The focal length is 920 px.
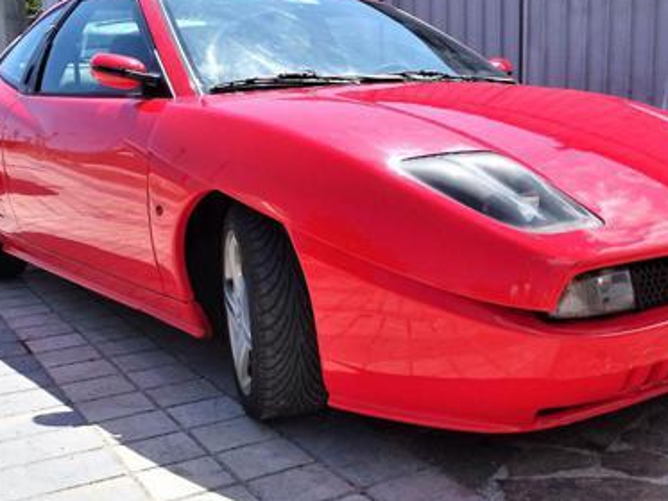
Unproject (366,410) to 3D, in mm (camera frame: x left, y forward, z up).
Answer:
(-87, 2465, -432)

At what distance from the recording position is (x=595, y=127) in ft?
9.27

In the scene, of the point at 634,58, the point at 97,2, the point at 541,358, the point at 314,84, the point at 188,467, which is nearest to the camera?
the point at 541,358

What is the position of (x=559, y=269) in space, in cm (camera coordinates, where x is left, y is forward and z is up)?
(-52, 210, -4)

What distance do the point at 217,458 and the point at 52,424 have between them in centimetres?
63

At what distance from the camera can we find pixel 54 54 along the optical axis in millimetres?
4141

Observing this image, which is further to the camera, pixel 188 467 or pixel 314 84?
pixel 314 84

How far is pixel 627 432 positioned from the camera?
8.74ft

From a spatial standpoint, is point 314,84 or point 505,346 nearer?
point 505,346

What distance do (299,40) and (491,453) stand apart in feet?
5.58

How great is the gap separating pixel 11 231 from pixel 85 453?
198 centimetres

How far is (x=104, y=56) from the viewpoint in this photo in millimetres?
3213

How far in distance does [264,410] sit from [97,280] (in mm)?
1233

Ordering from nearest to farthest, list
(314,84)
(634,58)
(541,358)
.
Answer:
1. (541,358)
2. (314,84)
3. (634,58)

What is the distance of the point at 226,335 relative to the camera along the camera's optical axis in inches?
131

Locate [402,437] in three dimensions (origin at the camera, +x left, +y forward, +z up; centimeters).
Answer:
(-20, 273, -56)

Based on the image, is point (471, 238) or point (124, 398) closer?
point (471, 238)

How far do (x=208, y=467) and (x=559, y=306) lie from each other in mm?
1108

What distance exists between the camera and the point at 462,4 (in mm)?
7750

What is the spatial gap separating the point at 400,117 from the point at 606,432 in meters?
1.11

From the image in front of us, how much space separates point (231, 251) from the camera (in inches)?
113

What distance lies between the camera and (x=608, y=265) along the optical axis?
215 cm

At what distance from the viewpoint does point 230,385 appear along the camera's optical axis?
3.26 meters
